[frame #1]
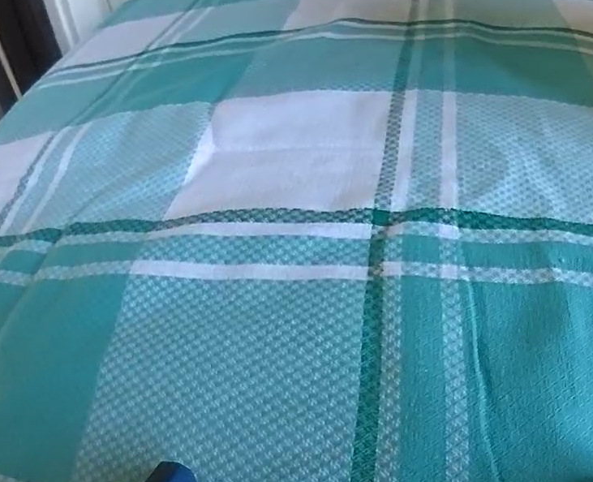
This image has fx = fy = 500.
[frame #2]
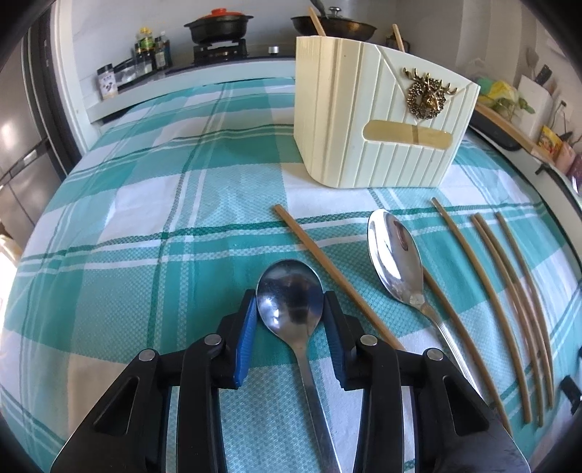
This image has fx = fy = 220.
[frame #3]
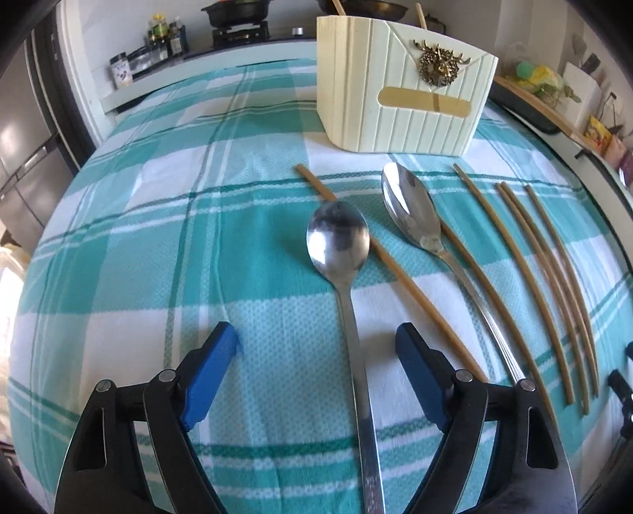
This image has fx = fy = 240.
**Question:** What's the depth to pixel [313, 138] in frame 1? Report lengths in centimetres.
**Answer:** 19.6 centimeters, roughly.

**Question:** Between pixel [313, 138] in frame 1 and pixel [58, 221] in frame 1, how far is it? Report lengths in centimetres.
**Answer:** roughly 11.0 centimeters

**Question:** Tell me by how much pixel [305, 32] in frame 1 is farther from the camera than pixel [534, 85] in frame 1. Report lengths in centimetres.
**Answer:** That's about 7.4 centimeters.

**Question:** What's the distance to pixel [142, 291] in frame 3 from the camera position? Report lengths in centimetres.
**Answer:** The camera is 12.8 centimeters from pixel [142, 291] in frame 3.

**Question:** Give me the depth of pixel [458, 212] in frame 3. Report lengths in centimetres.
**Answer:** 16.5 centimeters or so.

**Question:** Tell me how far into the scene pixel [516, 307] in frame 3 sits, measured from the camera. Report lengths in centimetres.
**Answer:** I'd estimate 12.0 centimeters.

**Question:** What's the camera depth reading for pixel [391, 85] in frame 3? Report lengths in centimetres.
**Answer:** Its depth is about 14.7 centimeters.

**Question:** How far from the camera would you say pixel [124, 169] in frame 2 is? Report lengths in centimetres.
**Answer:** Around 21.6 centimeters.

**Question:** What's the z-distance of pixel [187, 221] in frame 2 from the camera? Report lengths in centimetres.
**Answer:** 16.0 centimeters.

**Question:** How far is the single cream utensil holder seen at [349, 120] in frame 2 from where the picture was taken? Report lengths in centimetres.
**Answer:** 13.8 centimeters.

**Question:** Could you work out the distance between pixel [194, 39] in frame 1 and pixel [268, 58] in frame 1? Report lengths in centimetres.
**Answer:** About 8.1 centimeters apart.

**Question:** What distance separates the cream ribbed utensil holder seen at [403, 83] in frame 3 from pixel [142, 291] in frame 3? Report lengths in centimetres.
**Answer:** Just about 24.2 centimeters.

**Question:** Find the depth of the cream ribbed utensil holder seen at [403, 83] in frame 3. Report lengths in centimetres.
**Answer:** Estimated at 14.5 centimeters.

